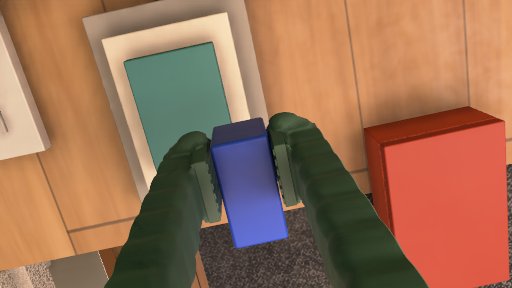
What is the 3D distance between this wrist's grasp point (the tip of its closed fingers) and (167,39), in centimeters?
23.9

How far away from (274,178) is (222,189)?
2.7 cm

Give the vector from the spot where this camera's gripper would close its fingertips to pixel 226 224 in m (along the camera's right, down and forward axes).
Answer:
(-0.032, 0.095, 0.310)

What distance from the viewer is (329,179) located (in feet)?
0.500

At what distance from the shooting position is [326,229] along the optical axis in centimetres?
12.6

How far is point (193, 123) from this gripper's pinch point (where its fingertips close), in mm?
212

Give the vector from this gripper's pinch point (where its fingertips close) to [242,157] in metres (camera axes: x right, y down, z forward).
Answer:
(0.000, -0.002, -0.021)

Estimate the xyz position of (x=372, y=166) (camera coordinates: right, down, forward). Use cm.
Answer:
(13.9, 2.7, 50.4)

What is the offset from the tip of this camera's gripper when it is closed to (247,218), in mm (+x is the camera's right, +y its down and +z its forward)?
(2, 30, -11)

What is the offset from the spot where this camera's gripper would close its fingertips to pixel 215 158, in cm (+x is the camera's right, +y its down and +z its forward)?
(-1.4, -0.2, -2.2)

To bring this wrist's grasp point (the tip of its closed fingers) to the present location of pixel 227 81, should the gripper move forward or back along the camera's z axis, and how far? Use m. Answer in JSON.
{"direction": "forward", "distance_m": 0.208}

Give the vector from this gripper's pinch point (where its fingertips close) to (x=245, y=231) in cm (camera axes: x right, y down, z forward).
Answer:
(0.1, 3.8, -0.9)

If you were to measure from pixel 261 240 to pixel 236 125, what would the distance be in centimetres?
6.5

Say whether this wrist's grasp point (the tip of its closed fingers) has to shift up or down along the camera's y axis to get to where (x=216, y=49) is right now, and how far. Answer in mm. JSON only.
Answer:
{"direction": "up", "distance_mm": 106}

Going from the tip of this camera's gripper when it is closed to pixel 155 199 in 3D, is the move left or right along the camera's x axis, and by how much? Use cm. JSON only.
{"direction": "left", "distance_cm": 3.4}

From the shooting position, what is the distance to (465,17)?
1.568ft

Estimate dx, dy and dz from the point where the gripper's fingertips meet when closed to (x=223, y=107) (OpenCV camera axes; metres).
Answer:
(-0.027, -0.046, 0.198)

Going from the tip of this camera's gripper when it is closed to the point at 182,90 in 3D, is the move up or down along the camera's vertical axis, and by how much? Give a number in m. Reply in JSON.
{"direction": "up", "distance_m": 0.063}

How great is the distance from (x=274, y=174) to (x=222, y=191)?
28 mm

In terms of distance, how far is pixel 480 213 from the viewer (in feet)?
1.542
